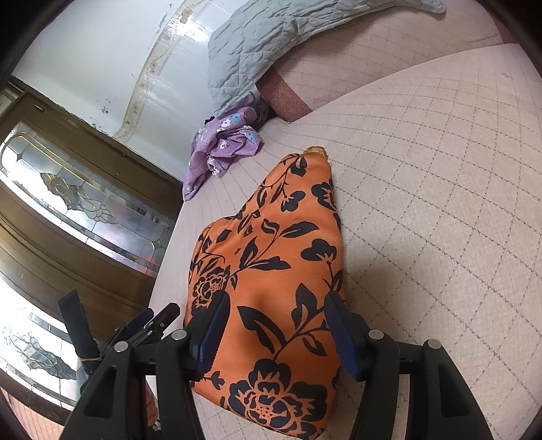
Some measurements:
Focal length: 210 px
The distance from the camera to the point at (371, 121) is 25.3 cm.
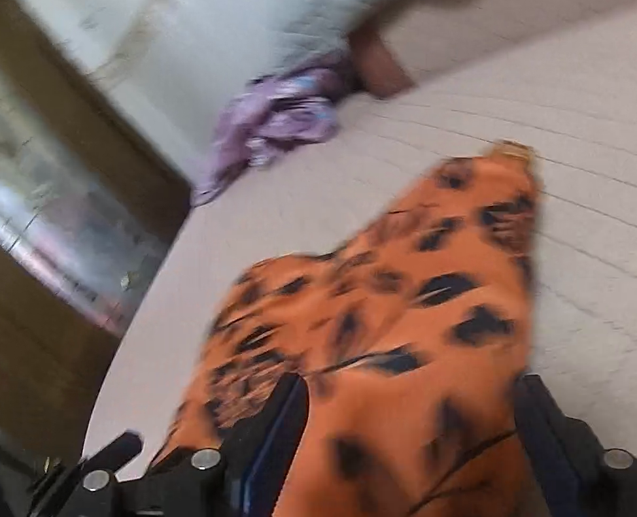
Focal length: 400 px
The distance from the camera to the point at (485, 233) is 18.5 cm.
